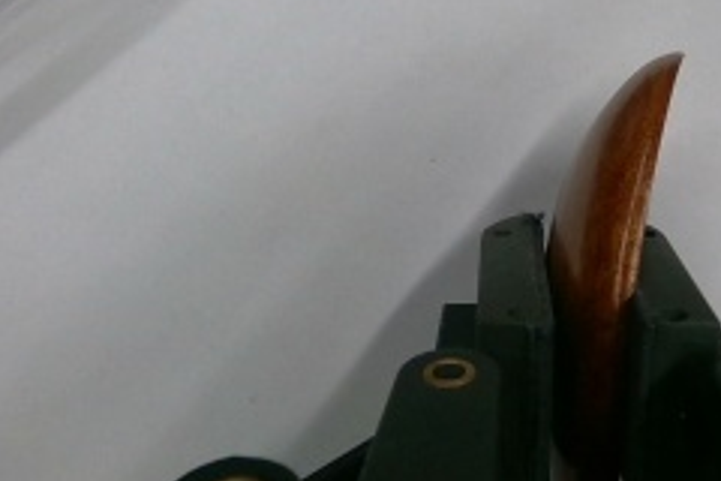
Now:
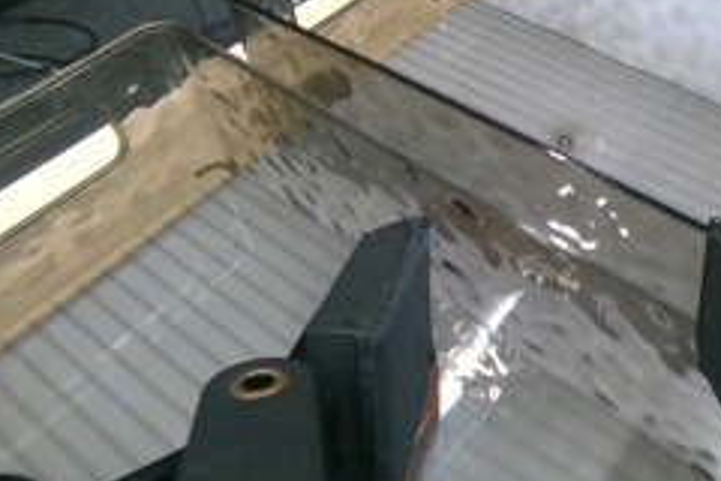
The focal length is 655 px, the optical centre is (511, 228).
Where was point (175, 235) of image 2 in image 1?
out of view
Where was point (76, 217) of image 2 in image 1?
out of view
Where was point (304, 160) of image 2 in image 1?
out of view
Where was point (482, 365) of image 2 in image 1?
out of view
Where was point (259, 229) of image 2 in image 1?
out of view
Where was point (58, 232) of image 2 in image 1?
out of view
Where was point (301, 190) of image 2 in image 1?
out of view
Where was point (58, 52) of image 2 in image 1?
out of view
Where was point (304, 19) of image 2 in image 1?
out of view
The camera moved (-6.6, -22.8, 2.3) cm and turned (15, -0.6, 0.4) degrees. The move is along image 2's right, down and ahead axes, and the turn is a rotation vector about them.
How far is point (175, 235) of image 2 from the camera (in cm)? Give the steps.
Same point in image 1: out of view, so can't triangulate
Estimated depth ≈ 27.5 cm
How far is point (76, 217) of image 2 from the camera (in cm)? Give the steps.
Same point in image 1: out of view, so can't triangulate
Estimated depth ≈ 25.3 cm
